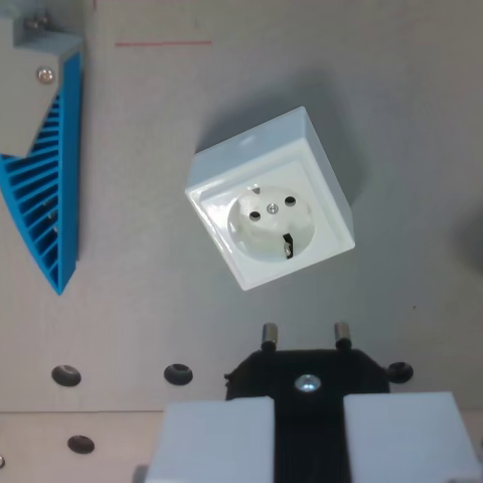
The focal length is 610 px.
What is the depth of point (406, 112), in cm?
30.7
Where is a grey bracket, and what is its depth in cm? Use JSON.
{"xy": [11, 103], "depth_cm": 26.3}
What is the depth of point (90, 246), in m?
0.341
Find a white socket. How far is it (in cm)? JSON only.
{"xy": [264, 191], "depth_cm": 28.6}
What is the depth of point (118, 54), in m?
0.292
